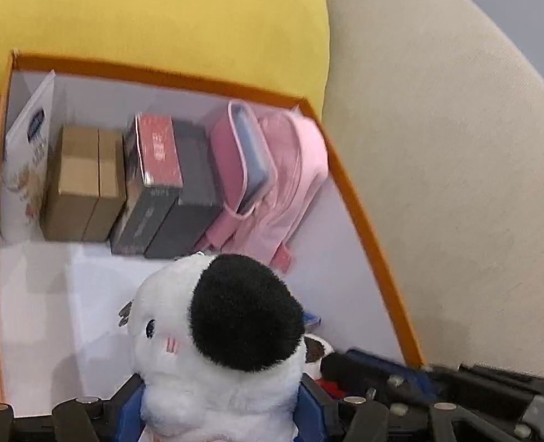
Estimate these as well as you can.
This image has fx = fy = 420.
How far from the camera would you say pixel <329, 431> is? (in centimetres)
Around 9.6 cm.
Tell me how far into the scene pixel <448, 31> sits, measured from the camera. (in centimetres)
Around 45.2 cm.
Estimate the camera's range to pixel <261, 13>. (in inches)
Around 15.4 in.
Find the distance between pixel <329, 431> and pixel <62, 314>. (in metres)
Around 0.203 m.
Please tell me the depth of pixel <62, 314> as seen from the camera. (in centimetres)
Around 23.5 cm.
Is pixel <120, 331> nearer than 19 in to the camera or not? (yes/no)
Yes.
